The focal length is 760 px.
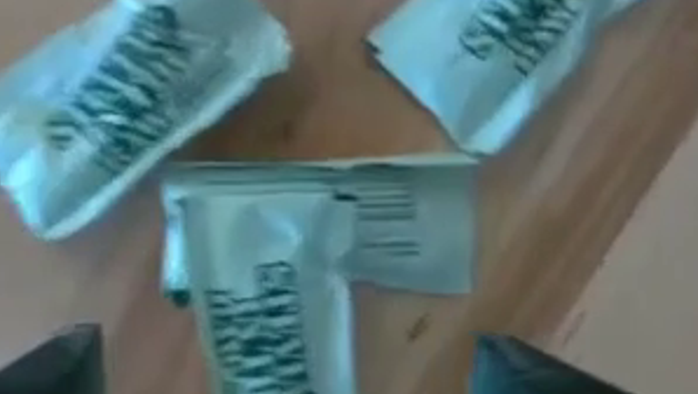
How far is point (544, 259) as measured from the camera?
16.2 centimetres

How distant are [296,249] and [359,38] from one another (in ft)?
0.143

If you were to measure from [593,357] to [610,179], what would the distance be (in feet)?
0.121

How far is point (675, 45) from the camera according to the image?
166 millimetres

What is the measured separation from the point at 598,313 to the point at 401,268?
4.4cm

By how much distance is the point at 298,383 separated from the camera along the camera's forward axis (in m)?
0.142

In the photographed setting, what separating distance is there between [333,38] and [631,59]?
6.1 cm

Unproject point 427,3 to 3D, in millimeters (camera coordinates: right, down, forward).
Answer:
(14, -37, 152)

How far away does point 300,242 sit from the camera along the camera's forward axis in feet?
0.463

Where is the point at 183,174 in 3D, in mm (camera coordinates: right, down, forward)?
(-32, -4, 142)

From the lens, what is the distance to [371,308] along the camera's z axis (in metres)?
0.154

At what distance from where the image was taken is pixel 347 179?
14.9 centimetres

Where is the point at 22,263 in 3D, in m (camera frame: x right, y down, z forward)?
(-0.063, 0.013, 0.139)

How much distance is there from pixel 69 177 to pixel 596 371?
114 millimetres

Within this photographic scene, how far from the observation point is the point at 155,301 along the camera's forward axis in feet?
0.476

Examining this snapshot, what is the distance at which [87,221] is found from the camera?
0.136m

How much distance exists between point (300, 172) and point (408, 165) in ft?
0.069

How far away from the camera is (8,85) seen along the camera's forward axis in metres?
0.136
